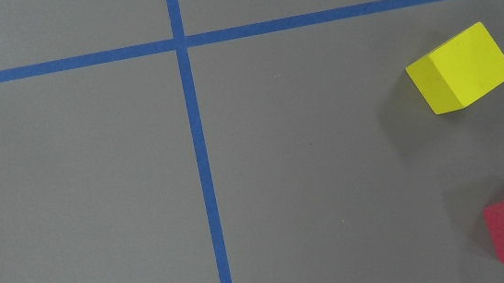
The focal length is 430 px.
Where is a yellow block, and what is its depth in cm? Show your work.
Pixel: (463, 69)
Edges: (442, 44), (478, 98)
Apparent size = √((478 − 442)² + (98 − 44)²) = 65 px
True size ≈ 4.9 cm
Depth = focal length × true size ÷ apparent size = 430 × 4.9 ÷ 65 = 32.4 cm
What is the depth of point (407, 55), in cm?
37.8
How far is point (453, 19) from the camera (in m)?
0.379
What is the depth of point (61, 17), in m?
0.371
